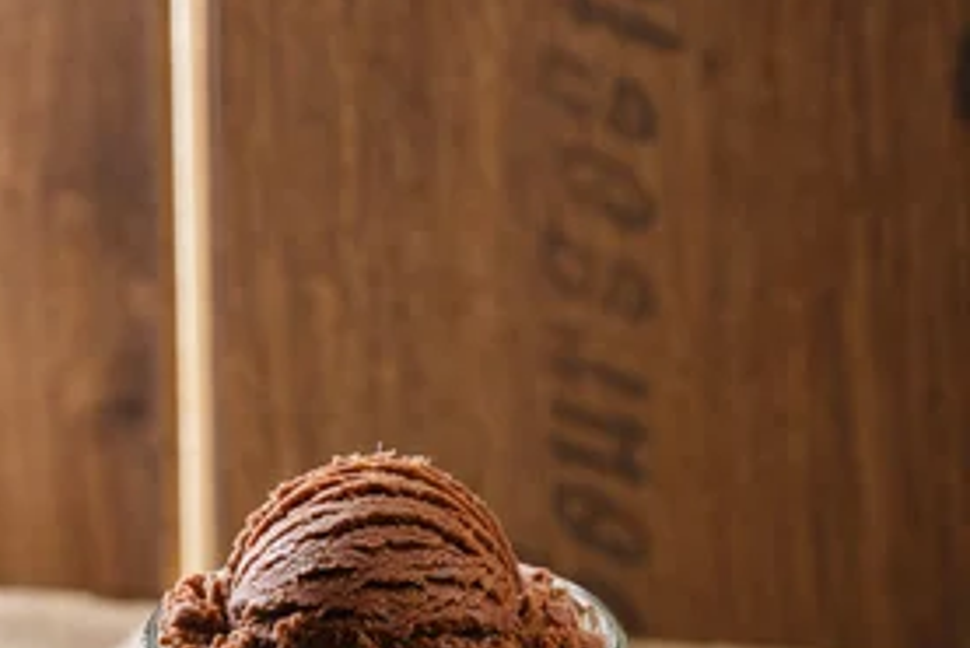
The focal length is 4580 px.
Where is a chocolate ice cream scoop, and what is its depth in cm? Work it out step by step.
Location: (376, 607)
Edge pixels: (166, 597), (600, 635)
Span in pixels = √((600 - 166)² + (635 - 597)²) = 436 px
Actual span ≈ 7.3 cm
Depth = focal length × actual span / span in pixels = 4580 × 7.3 / 436 = 76.7 cm
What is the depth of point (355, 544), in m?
0.763
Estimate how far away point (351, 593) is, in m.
0.760
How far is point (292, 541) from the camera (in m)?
0.768
